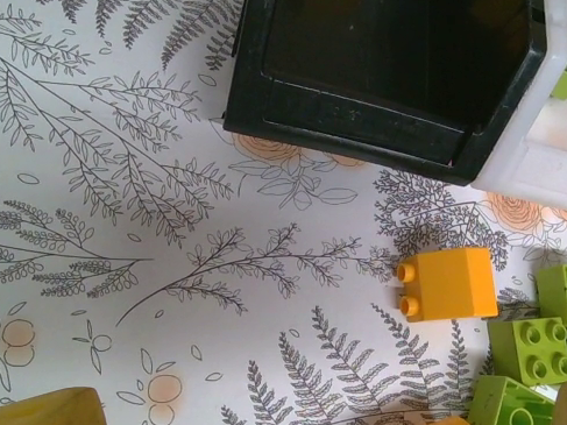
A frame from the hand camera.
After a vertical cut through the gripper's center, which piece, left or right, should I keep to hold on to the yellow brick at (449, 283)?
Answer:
Right
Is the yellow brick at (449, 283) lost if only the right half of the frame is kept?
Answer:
No
